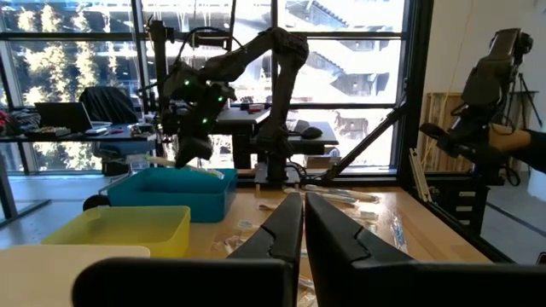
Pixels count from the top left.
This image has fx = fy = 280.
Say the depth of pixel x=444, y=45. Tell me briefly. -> The camera is 2.86 meters from pixel x=444, y=45.
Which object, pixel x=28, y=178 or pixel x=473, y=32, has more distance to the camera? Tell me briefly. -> My answer is pixel x=28, y=178.
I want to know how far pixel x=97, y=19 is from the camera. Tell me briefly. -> It's roughly 2.86 meters from the lens.
